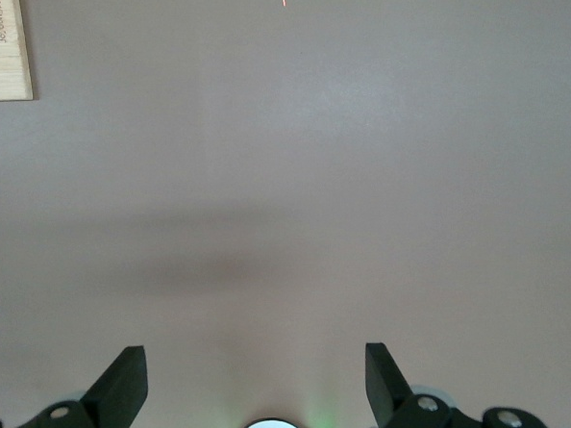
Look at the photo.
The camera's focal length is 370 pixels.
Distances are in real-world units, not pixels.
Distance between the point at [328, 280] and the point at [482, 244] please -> 27.3 centimetres
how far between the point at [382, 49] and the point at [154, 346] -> 64.9 centimetres
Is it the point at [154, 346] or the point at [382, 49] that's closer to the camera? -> The point at [382, 49]
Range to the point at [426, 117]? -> 60.9 centimetres
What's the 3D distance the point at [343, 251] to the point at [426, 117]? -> 26.0 centimetres
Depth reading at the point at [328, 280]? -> 65.7 centimetres
